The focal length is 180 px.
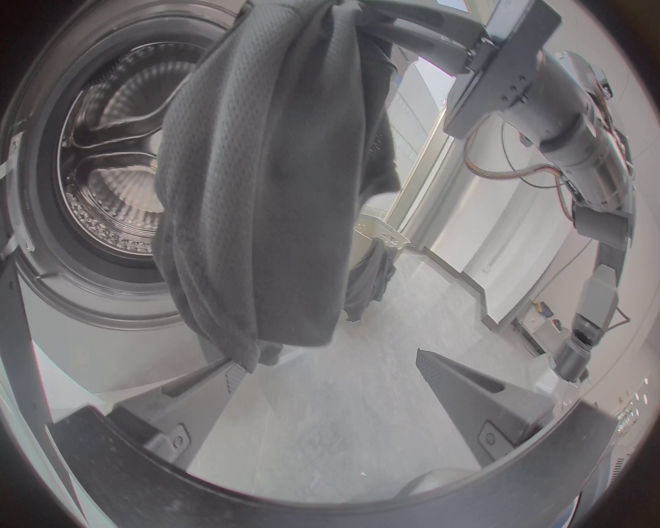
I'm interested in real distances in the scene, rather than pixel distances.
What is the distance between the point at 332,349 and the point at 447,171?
6.856ft

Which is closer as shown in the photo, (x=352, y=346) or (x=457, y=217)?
(x=352, y=346)

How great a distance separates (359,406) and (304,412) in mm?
178

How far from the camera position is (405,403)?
0.504 metres

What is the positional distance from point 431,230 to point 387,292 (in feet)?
5.167

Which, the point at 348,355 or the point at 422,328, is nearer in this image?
the point at 348,355

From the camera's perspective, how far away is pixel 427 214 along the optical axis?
72.19 inches

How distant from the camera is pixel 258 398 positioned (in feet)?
1.240

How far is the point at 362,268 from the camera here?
61.3 cm

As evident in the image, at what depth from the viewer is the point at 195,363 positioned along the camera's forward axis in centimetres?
31.5

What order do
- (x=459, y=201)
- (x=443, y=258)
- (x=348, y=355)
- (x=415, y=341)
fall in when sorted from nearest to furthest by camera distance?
1. (x=348, y=355)
2. (x=415, y=341)
3. (x=459, y=201)
4. (x=443, y=258)

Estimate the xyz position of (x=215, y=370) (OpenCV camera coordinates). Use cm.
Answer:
(-5.3, 5.0, 6.7)

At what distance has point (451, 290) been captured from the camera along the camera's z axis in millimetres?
1615

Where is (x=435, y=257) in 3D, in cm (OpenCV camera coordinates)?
(143.3, -9.4, 219.6)

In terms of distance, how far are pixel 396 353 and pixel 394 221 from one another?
1.544m

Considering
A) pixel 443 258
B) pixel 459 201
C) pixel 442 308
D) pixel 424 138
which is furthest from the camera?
pixel 443 258

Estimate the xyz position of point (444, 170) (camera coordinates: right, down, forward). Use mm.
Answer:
(1243, -1009, 1572)

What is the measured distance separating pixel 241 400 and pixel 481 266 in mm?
2820

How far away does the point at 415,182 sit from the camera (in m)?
1.655

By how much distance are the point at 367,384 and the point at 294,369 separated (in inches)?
10.14

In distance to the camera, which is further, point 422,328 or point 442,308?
point 442,308

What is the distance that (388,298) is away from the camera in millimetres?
1010

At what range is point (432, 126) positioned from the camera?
138.5 cm
